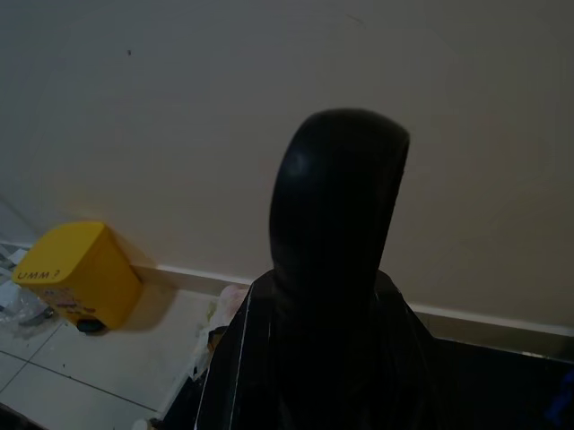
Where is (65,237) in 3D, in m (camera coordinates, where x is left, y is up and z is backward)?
(0.557, -0.070, -0.930)

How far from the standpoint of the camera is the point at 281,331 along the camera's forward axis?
0.232 feet

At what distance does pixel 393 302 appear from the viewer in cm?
7.8

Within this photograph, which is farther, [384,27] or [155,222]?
[155,222]

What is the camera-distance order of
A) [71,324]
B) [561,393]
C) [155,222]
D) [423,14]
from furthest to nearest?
[71,324] > [155,222] > [561,393] > [423,14]

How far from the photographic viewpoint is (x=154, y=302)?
0.99 meters

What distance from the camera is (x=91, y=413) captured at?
807 millimetres

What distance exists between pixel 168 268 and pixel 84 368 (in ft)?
1.01

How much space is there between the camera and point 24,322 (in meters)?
1.02

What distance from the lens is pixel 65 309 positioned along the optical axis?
3.046 feet

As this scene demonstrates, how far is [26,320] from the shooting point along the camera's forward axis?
1013 mm

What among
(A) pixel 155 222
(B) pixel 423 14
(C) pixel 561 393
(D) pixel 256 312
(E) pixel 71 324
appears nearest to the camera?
(D) pixel 256 312

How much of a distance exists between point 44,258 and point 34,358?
0.28 metres

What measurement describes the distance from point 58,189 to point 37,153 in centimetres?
10.3

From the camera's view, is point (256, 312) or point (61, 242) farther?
point (61, 242)

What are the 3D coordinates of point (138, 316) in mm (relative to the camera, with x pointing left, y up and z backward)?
(387, -282, -967)

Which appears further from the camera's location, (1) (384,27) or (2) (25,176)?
(2) (25,176)

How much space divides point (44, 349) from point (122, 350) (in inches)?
9.63

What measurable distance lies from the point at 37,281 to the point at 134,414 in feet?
1.24

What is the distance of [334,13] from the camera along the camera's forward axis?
0.40m

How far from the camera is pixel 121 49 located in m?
0.53

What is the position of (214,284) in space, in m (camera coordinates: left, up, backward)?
(0.173, -0.183, -0.903)

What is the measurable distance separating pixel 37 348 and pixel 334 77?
104.1 cm
